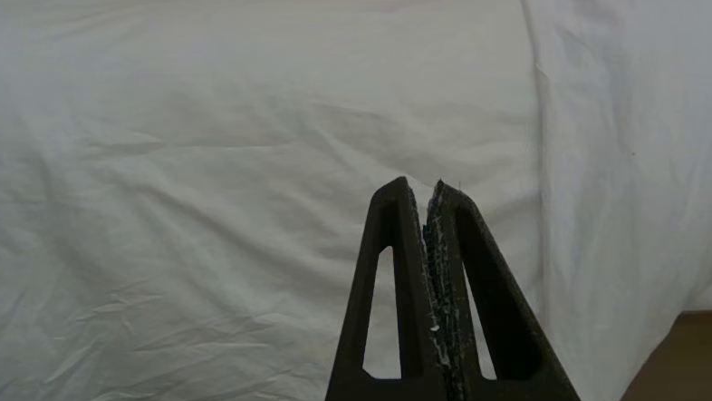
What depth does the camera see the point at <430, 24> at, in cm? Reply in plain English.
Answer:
Somewhere near 57.5 cm.
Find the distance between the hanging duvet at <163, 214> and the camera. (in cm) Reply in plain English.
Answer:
I'd estimate 52.5 cm.
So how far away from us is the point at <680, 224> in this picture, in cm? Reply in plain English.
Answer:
46.5 cm, roughly.
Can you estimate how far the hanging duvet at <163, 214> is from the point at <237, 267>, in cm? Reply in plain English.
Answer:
roughly 8.0 cm
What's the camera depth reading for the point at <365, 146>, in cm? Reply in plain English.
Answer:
Close to 52.0 cm.
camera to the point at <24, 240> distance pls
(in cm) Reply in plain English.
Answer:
Maybe 52.6 cm.
